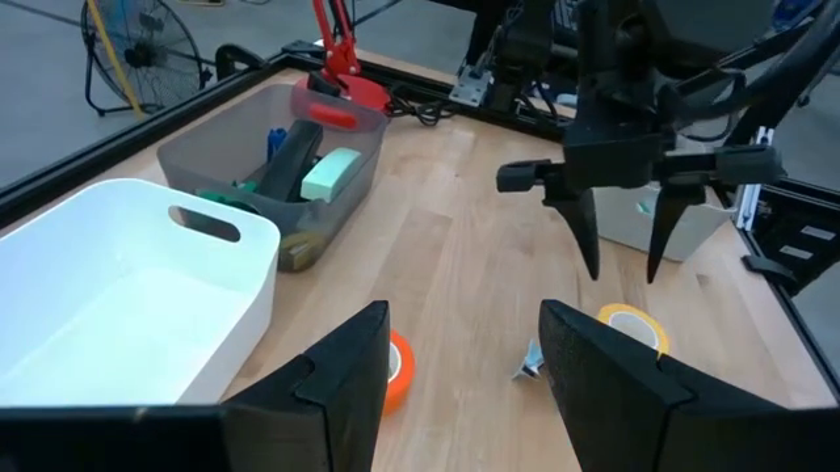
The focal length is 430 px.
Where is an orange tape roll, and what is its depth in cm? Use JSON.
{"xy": [400, 358], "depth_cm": 29.7}
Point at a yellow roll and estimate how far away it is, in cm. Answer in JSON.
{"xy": [625, 319], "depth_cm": 37.0}
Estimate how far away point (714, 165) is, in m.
0.271
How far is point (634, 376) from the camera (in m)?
0.066
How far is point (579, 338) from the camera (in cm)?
8.3
